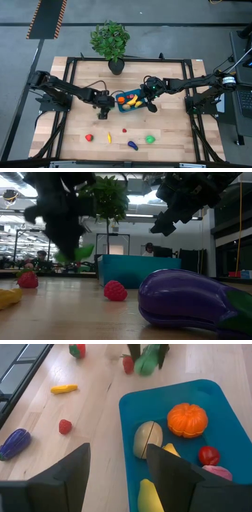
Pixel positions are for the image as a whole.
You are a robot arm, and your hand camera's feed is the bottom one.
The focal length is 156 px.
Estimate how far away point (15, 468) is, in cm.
29.6
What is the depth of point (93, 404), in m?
0.325
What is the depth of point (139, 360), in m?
0.233
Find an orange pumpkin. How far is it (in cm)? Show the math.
Pixel: (187, 419)
Opposite edges: (183, 437), (190, 404)
Size in pixels = sqrt((190 - 183)**2 + (437 - 404)**2) = 34 px
Real size ~ 4.7 cm
Depth = focal length * real size / size in pixels = 156 * 4.7 / 34 = 21.6 cm
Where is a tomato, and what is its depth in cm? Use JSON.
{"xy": [208, 455], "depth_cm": 20.2}
